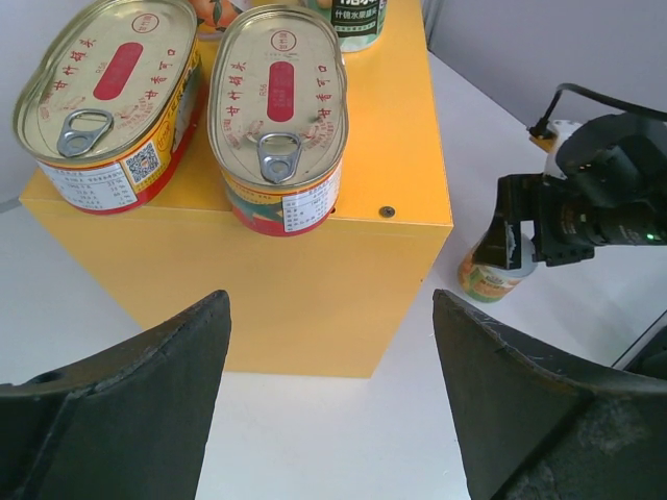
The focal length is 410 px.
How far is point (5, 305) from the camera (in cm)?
54.1
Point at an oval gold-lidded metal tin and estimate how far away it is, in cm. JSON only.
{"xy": [278, 80], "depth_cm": 22.2}
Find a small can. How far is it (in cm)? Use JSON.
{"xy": [487, 283], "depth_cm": 51.8}
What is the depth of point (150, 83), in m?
0.213
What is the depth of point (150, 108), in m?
0.203
